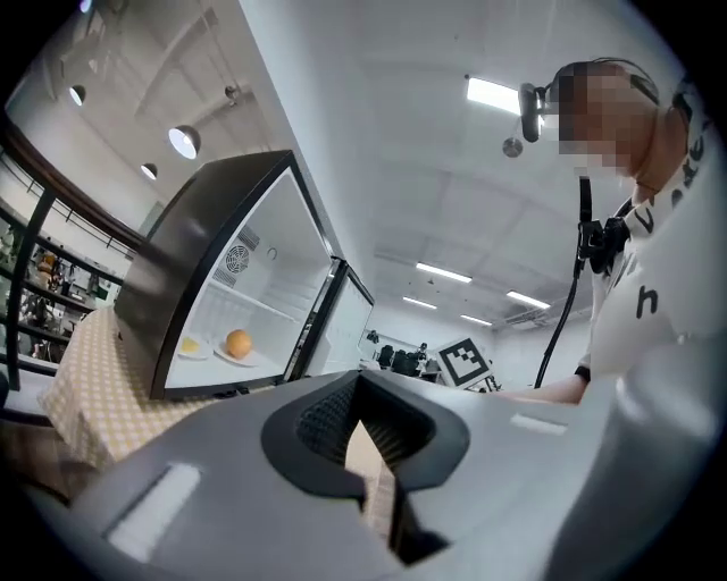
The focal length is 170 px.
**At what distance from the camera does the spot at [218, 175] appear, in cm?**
25.1

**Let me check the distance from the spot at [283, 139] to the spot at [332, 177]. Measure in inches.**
29.1

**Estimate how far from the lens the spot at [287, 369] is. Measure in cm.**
48.6

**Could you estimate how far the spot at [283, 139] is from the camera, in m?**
1.010

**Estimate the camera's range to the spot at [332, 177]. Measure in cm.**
168.9

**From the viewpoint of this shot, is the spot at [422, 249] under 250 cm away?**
No

